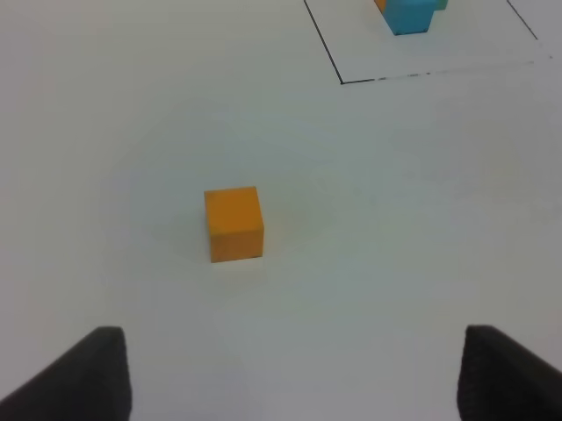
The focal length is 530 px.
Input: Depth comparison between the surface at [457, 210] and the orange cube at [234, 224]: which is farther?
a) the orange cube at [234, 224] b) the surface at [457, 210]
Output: b
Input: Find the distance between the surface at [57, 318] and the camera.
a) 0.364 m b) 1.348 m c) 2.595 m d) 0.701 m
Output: a
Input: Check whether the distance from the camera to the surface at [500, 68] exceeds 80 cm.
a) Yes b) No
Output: b
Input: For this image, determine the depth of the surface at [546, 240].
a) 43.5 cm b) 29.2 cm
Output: a
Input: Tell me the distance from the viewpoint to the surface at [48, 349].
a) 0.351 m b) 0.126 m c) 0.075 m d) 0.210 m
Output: a
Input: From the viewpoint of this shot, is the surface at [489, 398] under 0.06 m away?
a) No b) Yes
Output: a
